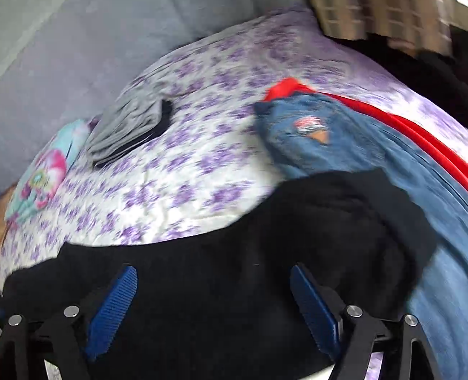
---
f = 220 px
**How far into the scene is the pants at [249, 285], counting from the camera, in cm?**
The camera is 17.0 centimeters from the pants at [249, 285].

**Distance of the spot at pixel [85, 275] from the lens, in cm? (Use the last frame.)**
Around 25.7 centimeters.

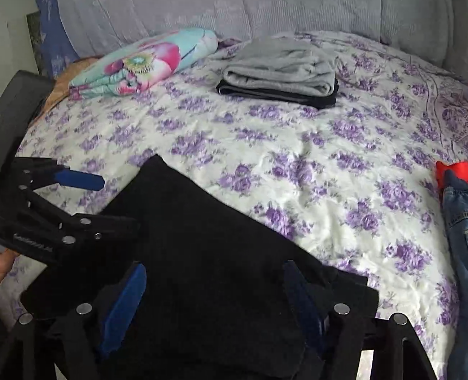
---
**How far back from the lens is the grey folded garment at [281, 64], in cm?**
38.8 centimeters.

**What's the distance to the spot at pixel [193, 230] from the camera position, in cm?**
Roughly 18.1 centimeters from the viewpoint.

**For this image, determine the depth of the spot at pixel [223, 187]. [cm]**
Around 26.0 centimeters.

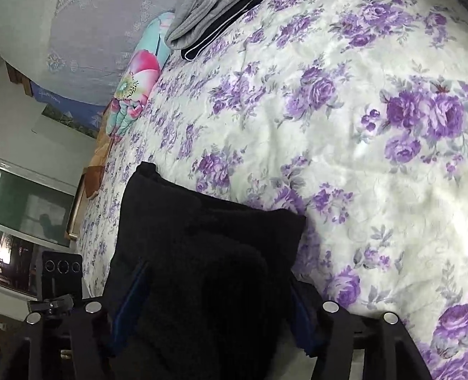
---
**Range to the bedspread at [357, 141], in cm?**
9.2 centimeters, roughly.

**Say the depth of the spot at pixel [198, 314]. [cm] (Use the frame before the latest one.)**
13.8 centimeters.

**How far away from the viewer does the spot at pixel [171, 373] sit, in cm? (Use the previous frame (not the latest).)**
Somewhere near 11.1 centimeters.

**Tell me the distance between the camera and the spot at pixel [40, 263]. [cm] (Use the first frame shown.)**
Depth: 32.0 centimeters.

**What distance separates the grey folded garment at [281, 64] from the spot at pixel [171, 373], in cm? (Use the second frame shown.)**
Best guess: 48.9 centimeters.

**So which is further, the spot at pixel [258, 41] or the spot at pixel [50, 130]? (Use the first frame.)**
The spot at pixel [50, 130] is deeper.

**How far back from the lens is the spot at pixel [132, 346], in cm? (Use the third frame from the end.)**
The spot at pixel [132, 346] sits about 16.3 centimeters away.

